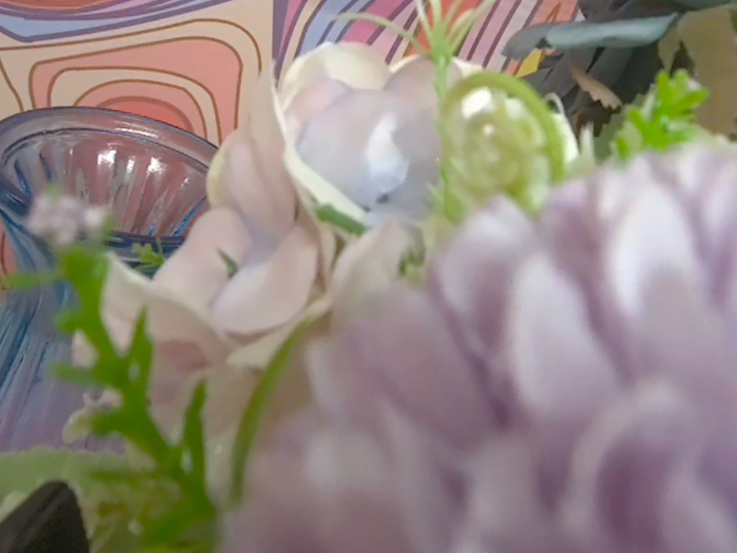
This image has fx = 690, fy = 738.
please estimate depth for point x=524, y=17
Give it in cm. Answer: 55.7 centimetres
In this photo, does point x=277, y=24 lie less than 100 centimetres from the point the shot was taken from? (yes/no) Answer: yes
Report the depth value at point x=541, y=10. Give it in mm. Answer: 556 millimetres
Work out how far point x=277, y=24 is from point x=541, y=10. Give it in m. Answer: 0.226 metres
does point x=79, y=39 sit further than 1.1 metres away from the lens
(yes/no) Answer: no
